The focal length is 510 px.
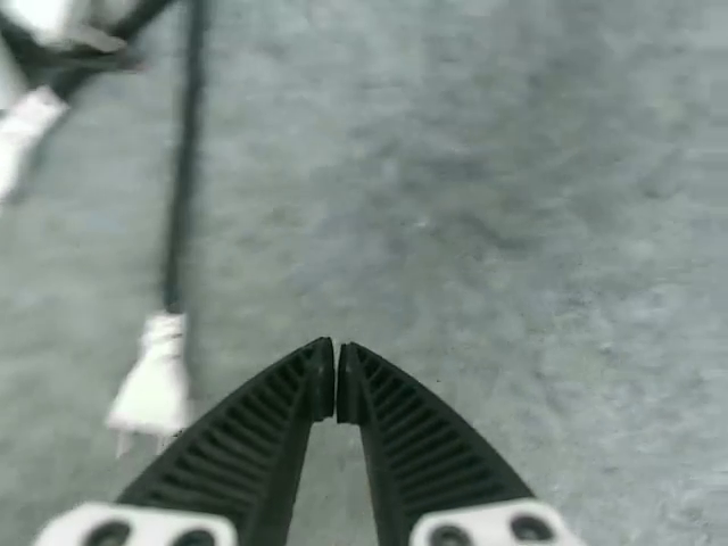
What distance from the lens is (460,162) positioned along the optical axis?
0.18 meters

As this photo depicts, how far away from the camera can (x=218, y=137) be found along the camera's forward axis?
6.59 inches

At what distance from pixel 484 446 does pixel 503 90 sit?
12.7 cm

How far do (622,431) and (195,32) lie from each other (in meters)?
0.22

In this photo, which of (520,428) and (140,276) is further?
(520,428)

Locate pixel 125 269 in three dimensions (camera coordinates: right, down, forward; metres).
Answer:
(-0.083, -0.002, 0.172)

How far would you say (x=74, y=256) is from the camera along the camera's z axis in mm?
169

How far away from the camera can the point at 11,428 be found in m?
0.18

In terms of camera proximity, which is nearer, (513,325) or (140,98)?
(140,98)

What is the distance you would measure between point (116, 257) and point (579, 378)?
176 millimetres

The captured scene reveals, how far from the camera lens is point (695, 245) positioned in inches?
7.79

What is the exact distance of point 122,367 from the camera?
0.18m

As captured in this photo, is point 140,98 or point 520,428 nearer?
point 140,98

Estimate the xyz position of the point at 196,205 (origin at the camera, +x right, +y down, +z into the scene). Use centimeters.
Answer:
(-5.9, -2.3, 17.1)

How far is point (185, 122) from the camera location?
165 mm

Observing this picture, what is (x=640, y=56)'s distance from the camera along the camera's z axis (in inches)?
7.08

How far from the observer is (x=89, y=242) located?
0.17m

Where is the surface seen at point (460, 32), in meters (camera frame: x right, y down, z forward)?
(0.028, -0.080, 0.170)

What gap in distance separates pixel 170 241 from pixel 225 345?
40 millimetres

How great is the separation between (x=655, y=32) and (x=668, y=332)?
11.2 cm

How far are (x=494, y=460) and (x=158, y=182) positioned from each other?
135 millimetres
